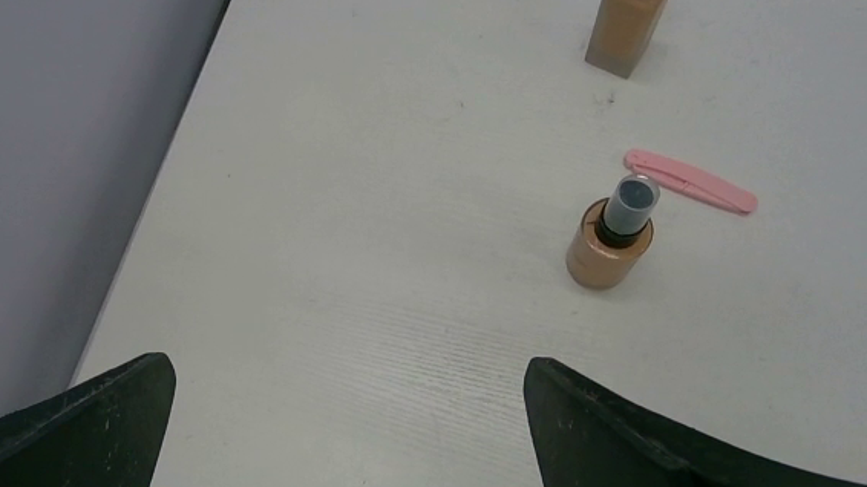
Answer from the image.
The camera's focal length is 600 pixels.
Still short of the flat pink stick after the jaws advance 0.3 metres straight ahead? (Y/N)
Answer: N
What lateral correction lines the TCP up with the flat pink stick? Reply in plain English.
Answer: Measured left/right from the fingertips, the flat pink stick sits 0.196 metres to the right.
